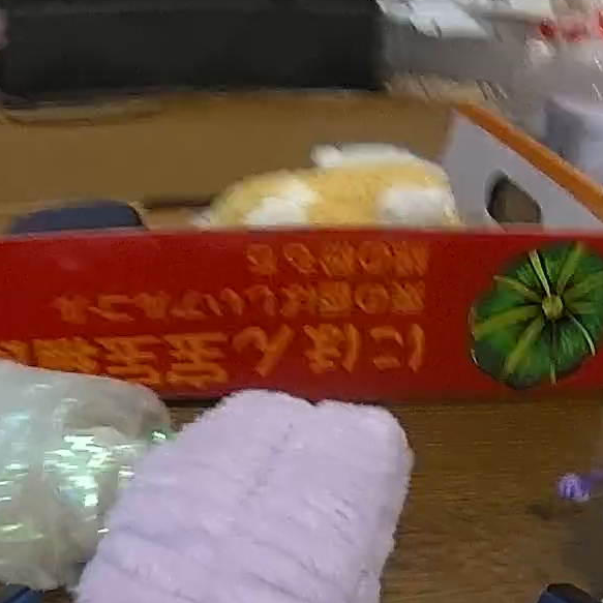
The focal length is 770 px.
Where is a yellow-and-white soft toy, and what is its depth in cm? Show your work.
Location: (358, 185)
Endpoints: (230, 186), (448, 185)
Size in the image = √((448 − 230)² + (186 − 185)²) = 218 px
True size ≈ 8.4 cm
Depth = focal length × true size / size in the image = 770 × 8.4 / 218 = 29.7 cm
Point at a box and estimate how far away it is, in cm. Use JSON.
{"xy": [485, 311], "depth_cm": 26.1}
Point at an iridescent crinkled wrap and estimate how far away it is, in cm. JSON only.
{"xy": [42, 451], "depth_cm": 16.8}
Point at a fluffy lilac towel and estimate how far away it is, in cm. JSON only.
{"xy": [227, 600], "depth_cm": 13.9}
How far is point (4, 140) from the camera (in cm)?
41.6
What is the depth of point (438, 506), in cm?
23.5
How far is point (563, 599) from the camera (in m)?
0.126
